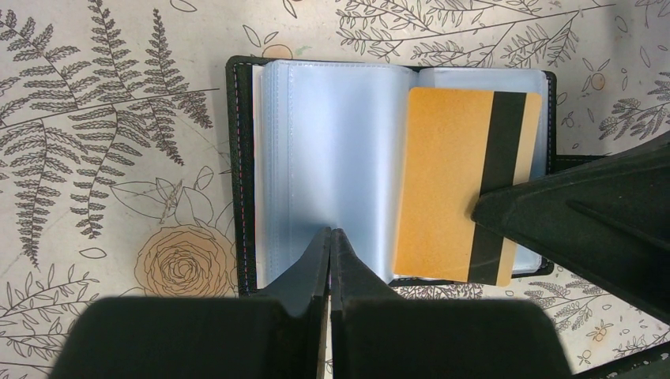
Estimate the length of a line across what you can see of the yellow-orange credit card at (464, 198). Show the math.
True span ≈ 8.3 cm
Endpoints: (457, 281), (475, 91)
Span in the image = sqrt((475 - 457)^2 + (281 - 91)^2) = 191 px
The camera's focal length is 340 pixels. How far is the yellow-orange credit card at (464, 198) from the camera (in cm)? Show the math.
Depth = focal length * true span / span in the image = 340 * 8.3 / 191 = 14.8 cm
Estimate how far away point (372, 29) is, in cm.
15.2
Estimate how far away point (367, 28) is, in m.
0.152
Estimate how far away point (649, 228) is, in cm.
12.3
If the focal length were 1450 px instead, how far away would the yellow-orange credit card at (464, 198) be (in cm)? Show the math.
Depth = focal length * true span / span in the image = 1450 * 8.3 / 191 = 63.0 cm
